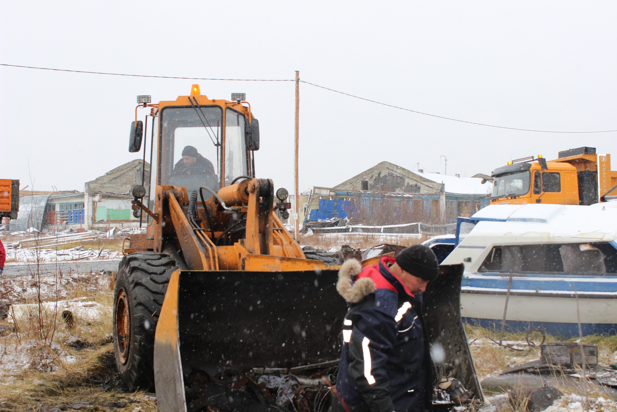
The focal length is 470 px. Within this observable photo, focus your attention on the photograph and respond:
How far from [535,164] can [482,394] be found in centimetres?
1000

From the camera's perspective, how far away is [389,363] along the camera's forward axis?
2.41m

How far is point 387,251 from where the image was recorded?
827cm

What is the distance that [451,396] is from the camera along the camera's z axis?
3.58 metres

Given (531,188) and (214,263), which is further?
(531,188)

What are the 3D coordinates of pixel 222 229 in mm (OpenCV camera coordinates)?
(-905, 244, 4941)

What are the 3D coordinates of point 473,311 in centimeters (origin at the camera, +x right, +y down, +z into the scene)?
(207, 132, 591)

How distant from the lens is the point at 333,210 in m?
29.6

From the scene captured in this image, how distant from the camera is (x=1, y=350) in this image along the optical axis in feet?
16.0

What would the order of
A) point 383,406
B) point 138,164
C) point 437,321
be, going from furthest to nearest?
point 138,164 → point 437,321 → point 383,406

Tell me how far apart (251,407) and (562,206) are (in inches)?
191

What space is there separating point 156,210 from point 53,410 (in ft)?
6.69

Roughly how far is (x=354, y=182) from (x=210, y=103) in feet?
133

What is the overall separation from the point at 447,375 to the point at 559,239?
271 centimetres

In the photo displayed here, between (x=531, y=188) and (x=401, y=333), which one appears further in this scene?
(x=531, y=188)

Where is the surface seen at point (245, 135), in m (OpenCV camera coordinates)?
(-0.75, -0.83, 5.56)

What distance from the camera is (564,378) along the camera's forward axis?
4008 millimetres

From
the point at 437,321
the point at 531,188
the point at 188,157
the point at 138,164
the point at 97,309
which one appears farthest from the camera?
the point at 138,164

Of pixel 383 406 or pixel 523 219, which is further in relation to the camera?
pixel 523 219

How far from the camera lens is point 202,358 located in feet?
11.5

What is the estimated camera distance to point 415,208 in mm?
30094

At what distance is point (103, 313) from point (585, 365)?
18.9ft

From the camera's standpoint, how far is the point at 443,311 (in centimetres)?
402
